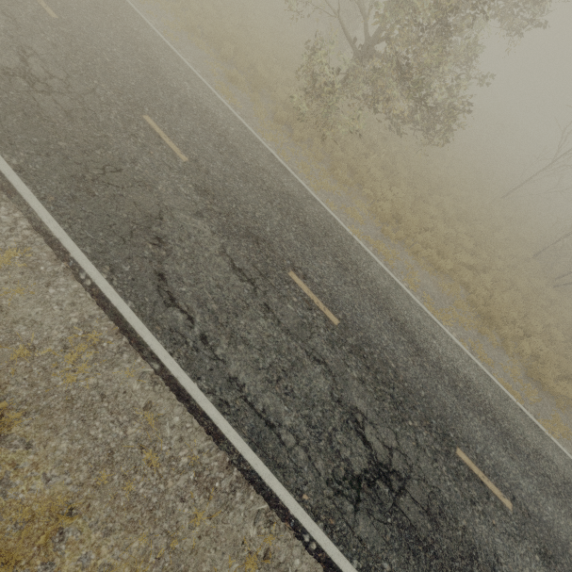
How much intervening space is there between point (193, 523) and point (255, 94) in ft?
44.1

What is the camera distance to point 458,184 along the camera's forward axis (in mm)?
18945

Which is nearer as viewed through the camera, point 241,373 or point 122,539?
point 122,539

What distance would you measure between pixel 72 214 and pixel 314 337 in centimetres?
558

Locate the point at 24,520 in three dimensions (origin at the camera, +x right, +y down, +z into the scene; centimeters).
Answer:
(-322, 289, 367)

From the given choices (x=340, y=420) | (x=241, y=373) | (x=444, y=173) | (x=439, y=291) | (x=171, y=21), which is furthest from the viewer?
(x=444, y=173)

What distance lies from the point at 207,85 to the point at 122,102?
3.99m

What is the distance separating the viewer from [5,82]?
6.67m

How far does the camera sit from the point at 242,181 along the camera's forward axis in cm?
875

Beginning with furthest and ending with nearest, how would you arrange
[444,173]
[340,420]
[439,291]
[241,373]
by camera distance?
[444,173] > [439,291] > [340,420] > [241,373]

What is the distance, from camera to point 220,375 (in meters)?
5.56

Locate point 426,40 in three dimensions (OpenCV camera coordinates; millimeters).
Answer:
(4045, -7055, 8755)

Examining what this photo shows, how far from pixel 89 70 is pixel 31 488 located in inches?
380

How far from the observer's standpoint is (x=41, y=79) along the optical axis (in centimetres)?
718

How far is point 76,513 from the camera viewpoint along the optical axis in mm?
3913

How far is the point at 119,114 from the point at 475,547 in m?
12.8

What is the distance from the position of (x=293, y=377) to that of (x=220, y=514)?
255 centimetres

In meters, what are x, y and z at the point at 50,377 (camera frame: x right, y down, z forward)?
(-3.56, 1.38, 4.52)

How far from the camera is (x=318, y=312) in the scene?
7.43 metres

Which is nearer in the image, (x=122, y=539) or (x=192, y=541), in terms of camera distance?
(x=122, y=539)

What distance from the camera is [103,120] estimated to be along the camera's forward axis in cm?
741

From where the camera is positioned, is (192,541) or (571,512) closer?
(192,541)

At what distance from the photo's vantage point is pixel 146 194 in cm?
686
